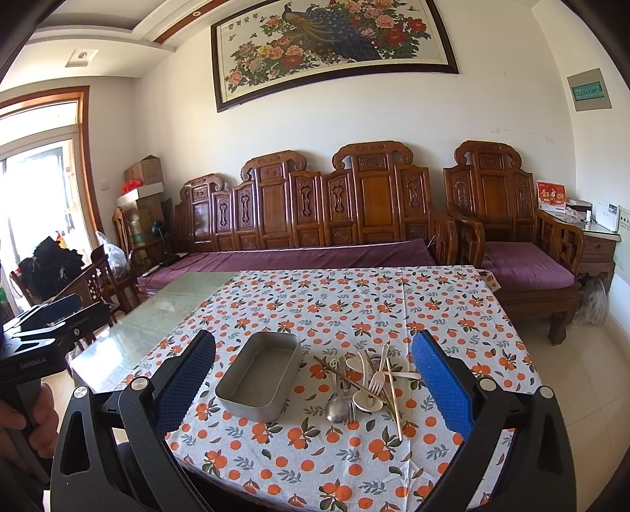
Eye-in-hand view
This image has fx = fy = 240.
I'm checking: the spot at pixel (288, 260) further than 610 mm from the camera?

yes

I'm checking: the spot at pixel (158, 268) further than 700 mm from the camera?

yes

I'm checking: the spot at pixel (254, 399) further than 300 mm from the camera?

yes

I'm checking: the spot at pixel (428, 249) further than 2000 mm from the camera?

no

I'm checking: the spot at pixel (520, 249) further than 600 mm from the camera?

yes

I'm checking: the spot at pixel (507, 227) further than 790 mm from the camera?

yes

